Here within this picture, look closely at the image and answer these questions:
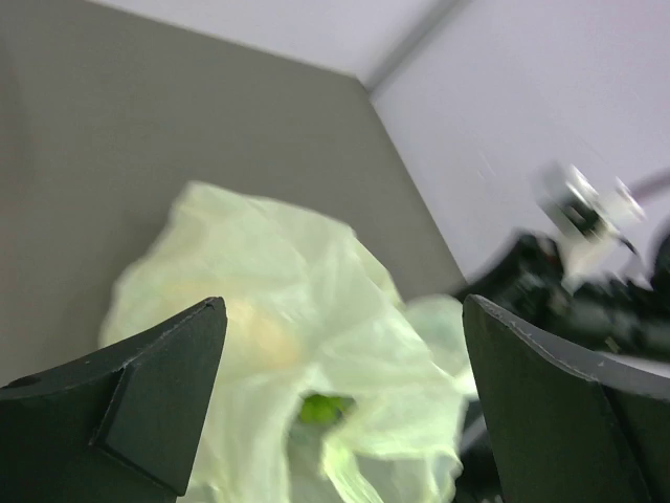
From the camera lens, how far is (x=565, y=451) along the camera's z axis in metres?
0.079

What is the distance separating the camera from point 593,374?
0.251 ft

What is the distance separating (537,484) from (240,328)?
0.872 feet

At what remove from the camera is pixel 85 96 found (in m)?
0.467

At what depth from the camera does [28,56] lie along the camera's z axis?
17.62 inches

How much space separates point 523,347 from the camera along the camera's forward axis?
3.82 inches

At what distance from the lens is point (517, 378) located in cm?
10.1

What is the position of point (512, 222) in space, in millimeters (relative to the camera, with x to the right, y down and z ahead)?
(335, -57, 794)

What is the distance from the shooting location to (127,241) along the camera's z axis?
420 millimetres

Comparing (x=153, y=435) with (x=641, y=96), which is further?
(x=641, y=96)

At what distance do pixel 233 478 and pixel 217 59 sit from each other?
0.608m

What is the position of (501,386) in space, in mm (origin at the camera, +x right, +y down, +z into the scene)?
(44, 36, 111)

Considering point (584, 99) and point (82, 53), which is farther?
point (584, 99)

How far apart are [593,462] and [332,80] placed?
878 mm

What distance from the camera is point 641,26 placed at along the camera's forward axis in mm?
625

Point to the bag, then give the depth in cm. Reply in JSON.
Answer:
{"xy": [314, 283], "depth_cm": 35.1}

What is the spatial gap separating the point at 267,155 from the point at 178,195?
6.81 inches

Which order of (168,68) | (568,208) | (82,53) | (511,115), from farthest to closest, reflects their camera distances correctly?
(511,115) → (168,68) → (82,53) → (568,208)
